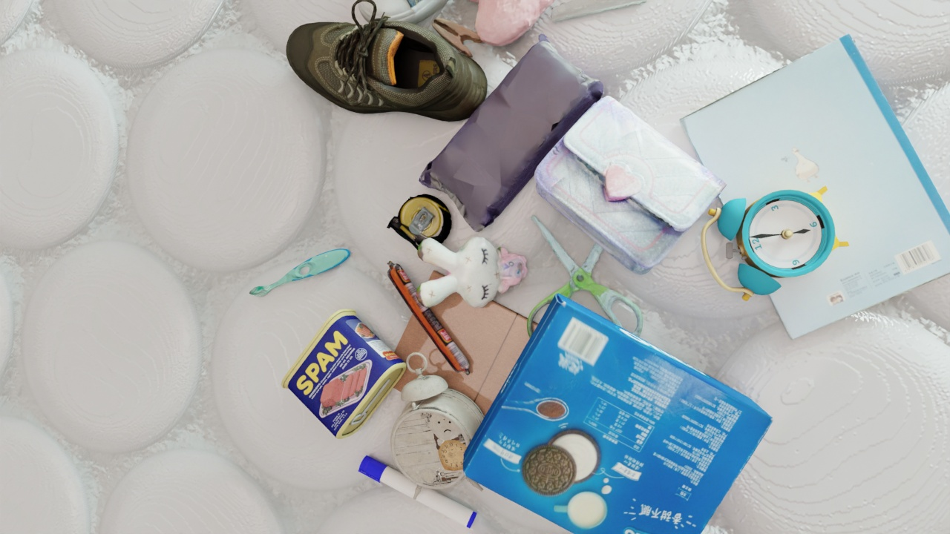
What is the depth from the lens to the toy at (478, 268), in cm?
73.4
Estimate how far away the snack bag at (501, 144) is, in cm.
72.6
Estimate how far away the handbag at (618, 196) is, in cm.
69.1
